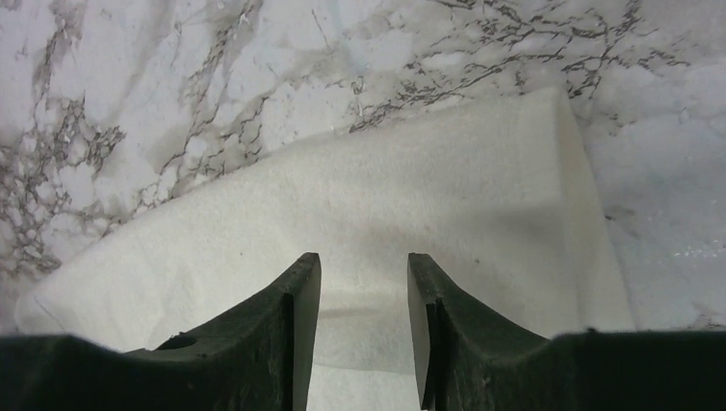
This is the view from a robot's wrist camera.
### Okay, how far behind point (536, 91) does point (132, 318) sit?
8.1 in

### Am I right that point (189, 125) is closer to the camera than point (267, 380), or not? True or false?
False

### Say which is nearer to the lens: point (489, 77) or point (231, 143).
Point (489, 77)

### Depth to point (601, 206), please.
6.1 in

